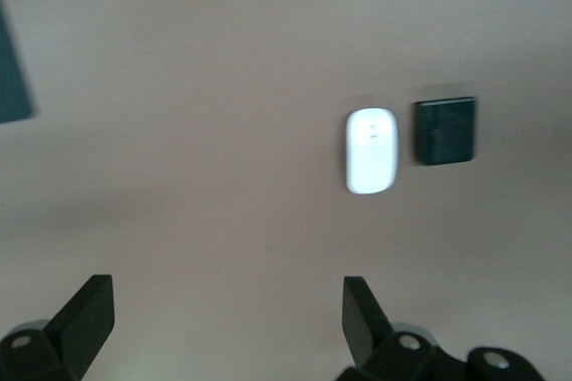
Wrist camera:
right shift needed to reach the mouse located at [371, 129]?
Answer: Yep
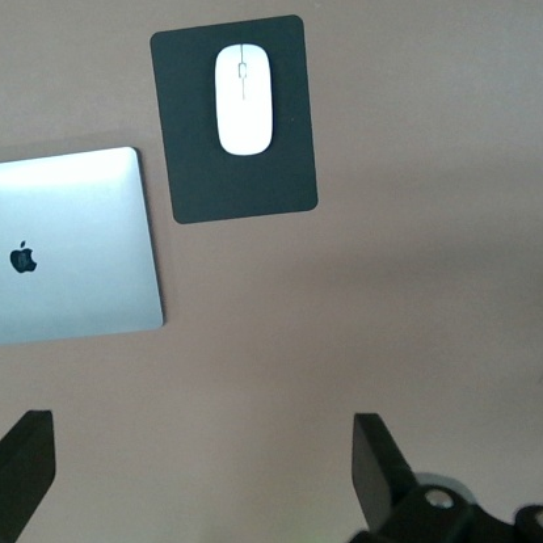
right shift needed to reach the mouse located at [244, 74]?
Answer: Yep
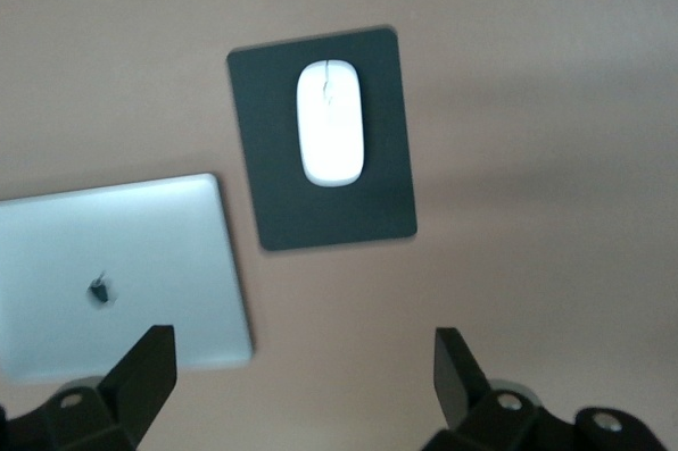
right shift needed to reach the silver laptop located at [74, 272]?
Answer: Nope
